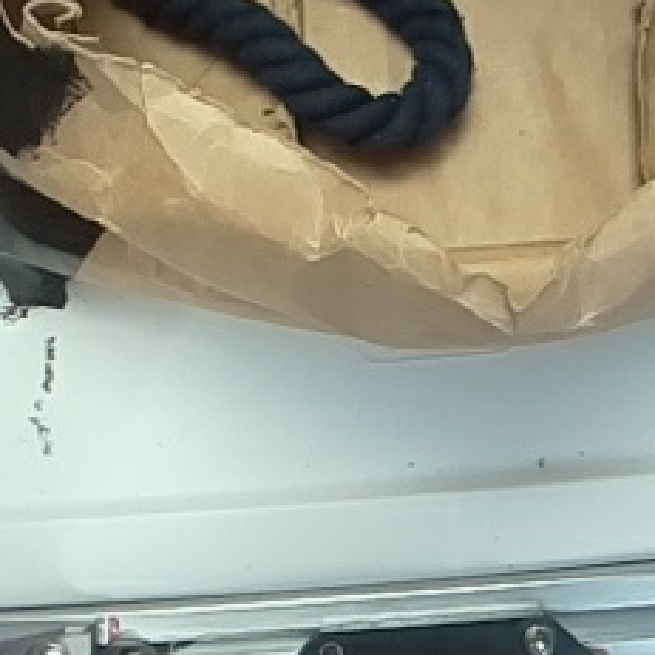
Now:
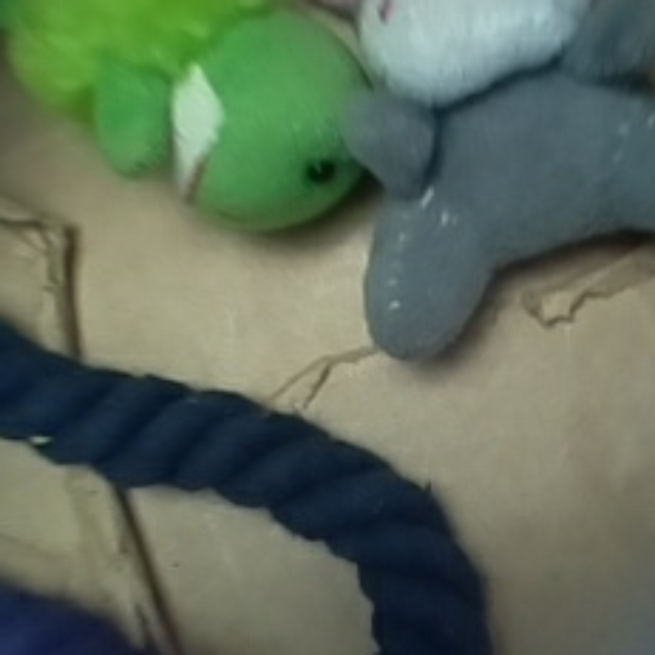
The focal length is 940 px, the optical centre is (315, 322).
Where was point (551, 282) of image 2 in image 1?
out of view
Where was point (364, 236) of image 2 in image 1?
out of view
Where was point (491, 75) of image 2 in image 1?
out of view
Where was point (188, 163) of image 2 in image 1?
out of view
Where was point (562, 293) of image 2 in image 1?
out of view
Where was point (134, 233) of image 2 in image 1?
out of view
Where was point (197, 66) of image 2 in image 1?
out of view
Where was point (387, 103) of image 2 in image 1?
out of view
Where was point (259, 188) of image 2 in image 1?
out of view
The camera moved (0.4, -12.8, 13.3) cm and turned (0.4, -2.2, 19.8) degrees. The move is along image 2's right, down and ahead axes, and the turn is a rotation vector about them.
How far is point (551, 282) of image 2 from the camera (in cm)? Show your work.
In image 1: out of view, so can't triangulate
Depth by eye ≈ 15.9 cm
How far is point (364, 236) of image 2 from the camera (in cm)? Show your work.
In image 1: out of view, so can't triangulate
Depth by eye ≈ 16.3 cm
